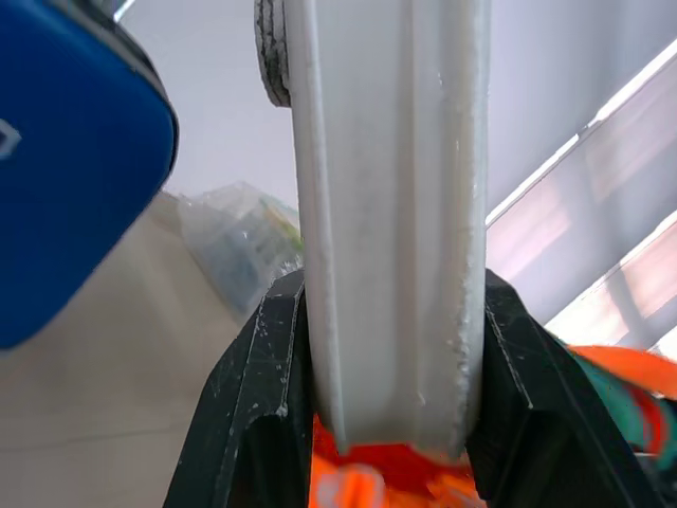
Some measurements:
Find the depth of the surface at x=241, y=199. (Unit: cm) That's 56.6 cm.
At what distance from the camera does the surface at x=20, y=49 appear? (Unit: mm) Somewhere near 156 mm.
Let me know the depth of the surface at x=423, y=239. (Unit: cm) Close to 6.1 cm.
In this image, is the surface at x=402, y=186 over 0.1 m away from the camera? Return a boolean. false
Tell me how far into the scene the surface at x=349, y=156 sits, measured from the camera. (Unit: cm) 6.1 cm, roughly.
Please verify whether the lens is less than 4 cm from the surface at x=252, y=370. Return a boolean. false
